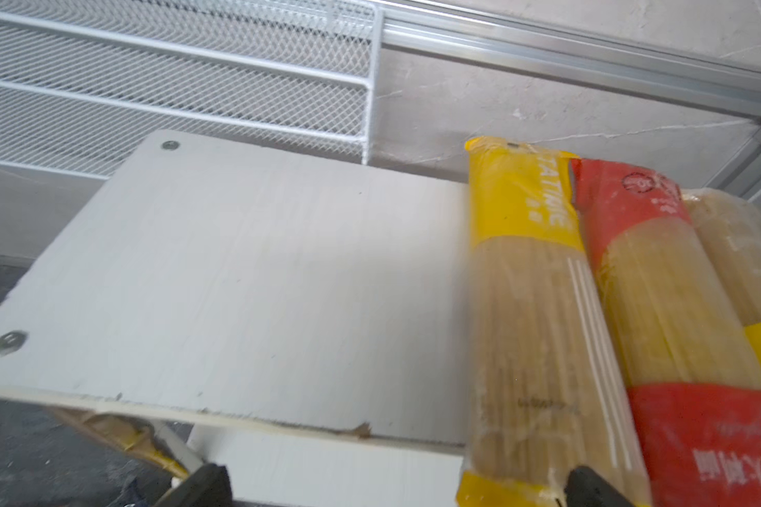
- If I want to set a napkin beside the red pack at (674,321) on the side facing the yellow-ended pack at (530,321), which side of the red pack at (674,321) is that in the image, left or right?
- Left
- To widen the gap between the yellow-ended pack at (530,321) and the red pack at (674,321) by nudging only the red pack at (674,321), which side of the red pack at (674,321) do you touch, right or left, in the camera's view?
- Left
